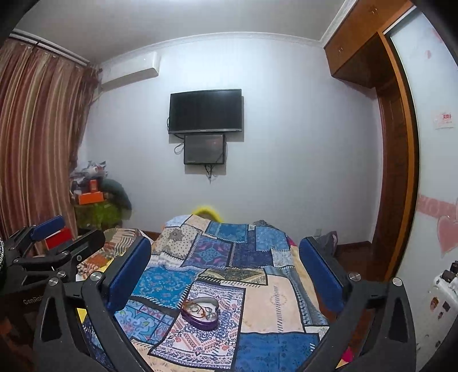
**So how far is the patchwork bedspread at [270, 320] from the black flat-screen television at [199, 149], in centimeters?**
150.8 cm

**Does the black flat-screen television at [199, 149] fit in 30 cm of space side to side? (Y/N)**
N

